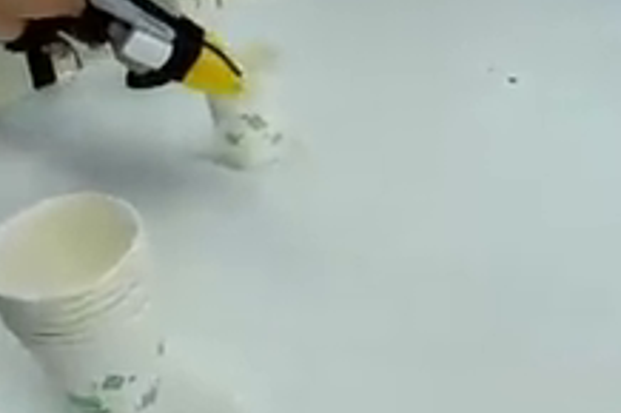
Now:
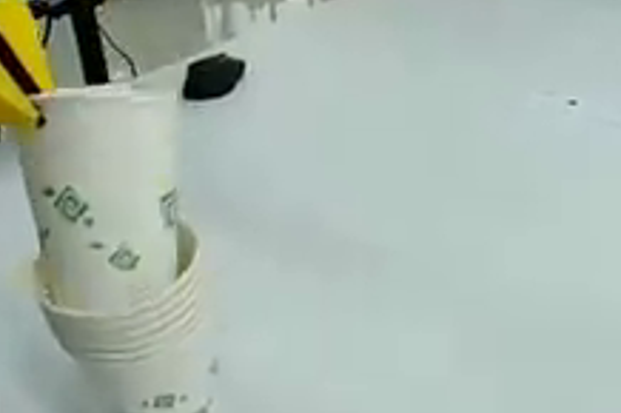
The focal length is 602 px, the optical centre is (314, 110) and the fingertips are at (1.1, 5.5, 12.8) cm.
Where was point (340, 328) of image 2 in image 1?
[290, 310]
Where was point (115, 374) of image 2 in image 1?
[63, 356]
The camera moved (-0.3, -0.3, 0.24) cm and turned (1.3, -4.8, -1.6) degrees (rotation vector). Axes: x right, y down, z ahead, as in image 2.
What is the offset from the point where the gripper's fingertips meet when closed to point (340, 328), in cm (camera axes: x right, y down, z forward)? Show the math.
Match in image 1: (290, 310)
Lens distortion: small
With the camera's turn undone = (290, 310) rotated by (-1.3, 4.8, 1.6) degrees = (335, 325)
Disparity in x = 335 − 340 = -5 px, too small to triangulate
Depth ≈ 33.1 cm
Right of the camera ≈ 1.5 cm
Down from the camera ≈ 12.6 cm
Offset = (right, down, depth) − fingertips = (1.5, 12.6, 33.1) − (1.1, 5.5, 12.8) = (0.4, 7.1, 20.3) cm
Is that point where the fingertips would close? no
